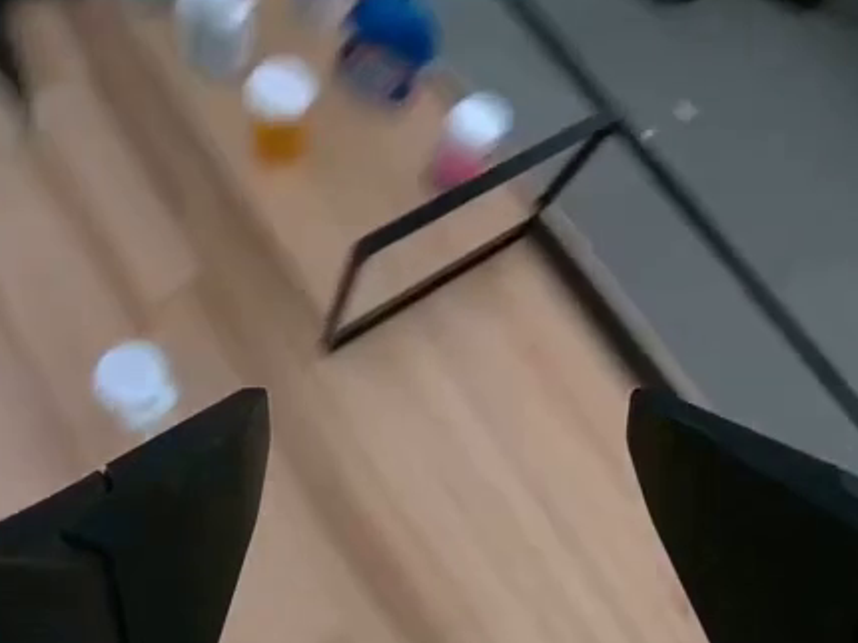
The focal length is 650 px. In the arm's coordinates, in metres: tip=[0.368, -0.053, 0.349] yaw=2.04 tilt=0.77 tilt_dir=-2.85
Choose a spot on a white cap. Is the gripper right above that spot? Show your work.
White cap: at (284, 80)
Where the gripper would land: (318, 531)
Error right in the image ≈ -0.043 m
Error up in the image ≈ 0.285 m
Image right, in the arm's axes = (cos(yaw), sin(yaw)) = (cos(2.04), sin(2.04)) = (-0.452, 0.892)
Image up, in the arm's axes = (-sin(yaw), cos(yaw)) = (-0.892, -0.452)
Move = error right × image right + error up × image up = -0.043 × (-0.452, 0.892) + 0.285 × (-0.892, -0.452) = (-0.235, -0.167) m
Goal = tip + move = (0.368, -0.053) + (-0.235, -0.167) = (0.133, -0.220) m
Distance to move = √((-0.235)² + (-0.167)²) = 0.288 m
Lined up (within 0.02 m)? 0.288 ≥ 0.02, so no
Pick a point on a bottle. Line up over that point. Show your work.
Bottle: at (216, 0)
Where the gripper would land: (318, 531)
Error right in the image ≈ -0.093 m
Error up in the image ≈ 0.340 m
Image right, in the arm's axes = (cos(yaw), sin(yaw)) = (cos(2.04), sin(2.04)) = (-0.452, 0.892)
Image up, in the arm's axes = (-sin(yaw), cos(yaw)) = (-0.892, -0.452)
Move = error right × image right + error up × image up = -0.093 × (-0.452, 0.892) + 0.340 × (-0.892, -0.452) = (-0.261, -0.237) m
Goal = tip + move = (0.368, -0.053) + (-0.261, -0.237) = (0.107, -0.290) m
Distance to move = √((-0.261)² + (-0.237)²) = 0.353 m
Lined up to begin with (within 0.02 m)? 0.353 ≥ 0.02, so no
